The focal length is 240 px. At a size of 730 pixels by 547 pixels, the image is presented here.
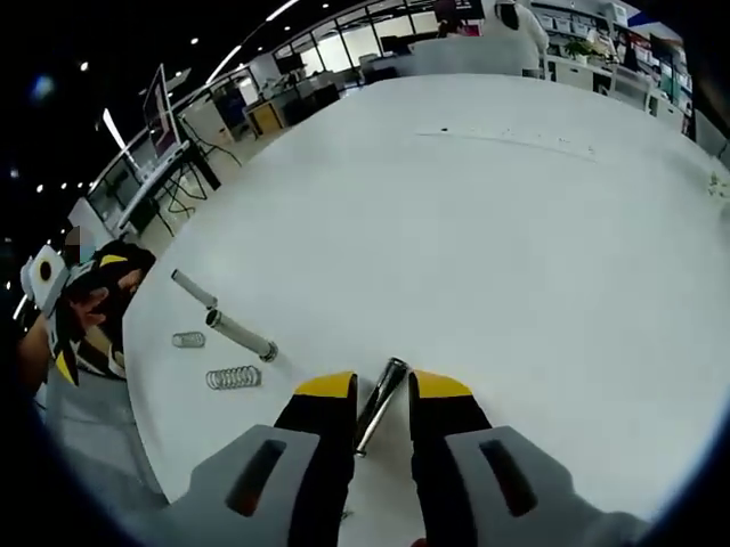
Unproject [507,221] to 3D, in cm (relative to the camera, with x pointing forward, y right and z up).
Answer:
(16.9, 10.5, 3.8)

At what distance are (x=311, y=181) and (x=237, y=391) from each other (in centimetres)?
27.1

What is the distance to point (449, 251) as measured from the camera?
168 millimetres

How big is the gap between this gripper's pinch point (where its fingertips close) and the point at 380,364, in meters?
0.011

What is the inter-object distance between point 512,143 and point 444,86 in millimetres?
460

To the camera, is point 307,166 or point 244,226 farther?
point 307,166

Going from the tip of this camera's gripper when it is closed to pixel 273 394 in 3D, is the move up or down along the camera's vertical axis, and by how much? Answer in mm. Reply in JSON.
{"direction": "down", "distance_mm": 23}

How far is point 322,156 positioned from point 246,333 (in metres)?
0.321

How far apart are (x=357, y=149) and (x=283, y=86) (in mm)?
5331

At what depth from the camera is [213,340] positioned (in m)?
0.186

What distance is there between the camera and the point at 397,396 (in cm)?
11.9

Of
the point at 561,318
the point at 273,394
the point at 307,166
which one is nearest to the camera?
the point at 561,318

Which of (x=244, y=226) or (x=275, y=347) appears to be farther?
(x=244, y=226)

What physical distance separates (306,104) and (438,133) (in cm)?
509.9

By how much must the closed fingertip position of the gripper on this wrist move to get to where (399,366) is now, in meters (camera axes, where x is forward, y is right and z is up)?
(-0.003, 0.010, 0.010)

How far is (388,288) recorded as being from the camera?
16.5cm

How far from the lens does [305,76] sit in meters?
3.717

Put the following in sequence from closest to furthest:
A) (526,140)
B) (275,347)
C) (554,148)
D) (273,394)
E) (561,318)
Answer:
(561,318) → (273,394) → (275,347) → (554,148) → (526,140)

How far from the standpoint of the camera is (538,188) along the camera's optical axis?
0.180 m

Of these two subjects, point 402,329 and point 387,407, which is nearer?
point 387,407

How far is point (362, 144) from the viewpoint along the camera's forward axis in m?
0.347

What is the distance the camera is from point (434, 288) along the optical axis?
15.4 centimetres

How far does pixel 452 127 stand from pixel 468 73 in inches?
26.10

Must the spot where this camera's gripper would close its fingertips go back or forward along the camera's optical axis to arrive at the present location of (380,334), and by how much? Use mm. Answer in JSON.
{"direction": "forward", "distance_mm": 20}

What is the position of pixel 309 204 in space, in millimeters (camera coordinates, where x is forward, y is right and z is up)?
(271, -76, 77)

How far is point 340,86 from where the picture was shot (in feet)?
13.532

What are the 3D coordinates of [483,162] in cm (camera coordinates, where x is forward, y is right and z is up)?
(22.8, 11.9, 11.8)
